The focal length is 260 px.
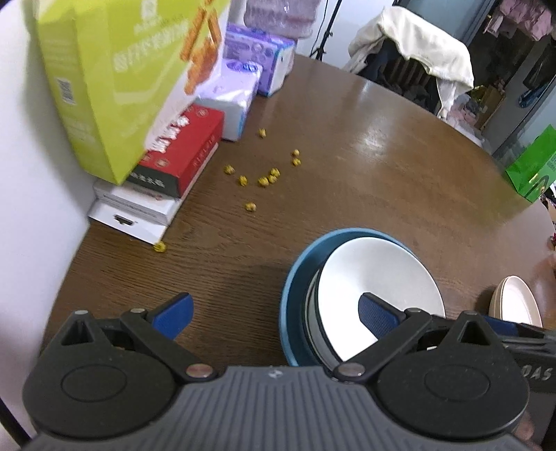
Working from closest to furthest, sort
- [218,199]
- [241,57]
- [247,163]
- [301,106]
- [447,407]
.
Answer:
1. [447,407]
2. [218,199]
3. [247,163]
4. [241,57]
5. [301,106]

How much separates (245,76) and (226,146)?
0.112 metres

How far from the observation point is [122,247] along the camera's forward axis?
237 millimetres

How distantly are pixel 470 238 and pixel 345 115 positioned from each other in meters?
0.340

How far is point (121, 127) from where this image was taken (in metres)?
0.167

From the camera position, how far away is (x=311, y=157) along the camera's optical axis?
368 mm

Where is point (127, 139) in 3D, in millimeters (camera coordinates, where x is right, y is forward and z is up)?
(-126, 184, 78)

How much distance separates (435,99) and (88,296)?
1.711m

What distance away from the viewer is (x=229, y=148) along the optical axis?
33.8 cm

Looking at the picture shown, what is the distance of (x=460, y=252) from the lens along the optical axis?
0.358 metres

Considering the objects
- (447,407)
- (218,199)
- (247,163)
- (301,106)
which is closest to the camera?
(447,407)

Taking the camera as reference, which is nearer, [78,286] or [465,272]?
[78,286]

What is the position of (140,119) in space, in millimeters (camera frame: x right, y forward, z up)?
(-117, 187, 97)

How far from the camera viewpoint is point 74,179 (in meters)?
0.198

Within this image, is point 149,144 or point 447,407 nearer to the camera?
point 447,407

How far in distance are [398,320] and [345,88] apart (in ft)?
1.922

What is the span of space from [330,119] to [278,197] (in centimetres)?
22.6

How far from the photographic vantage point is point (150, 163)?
22.3cm

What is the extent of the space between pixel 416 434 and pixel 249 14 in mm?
557

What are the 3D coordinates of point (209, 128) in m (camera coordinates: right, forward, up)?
(-0.073, 0.260, 0.112)

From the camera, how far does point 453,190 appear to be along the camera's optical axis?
0.445 meters

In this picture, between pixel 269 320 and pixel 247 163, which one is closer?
pixel 269 320

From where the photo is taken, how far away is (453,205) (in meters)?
0.416
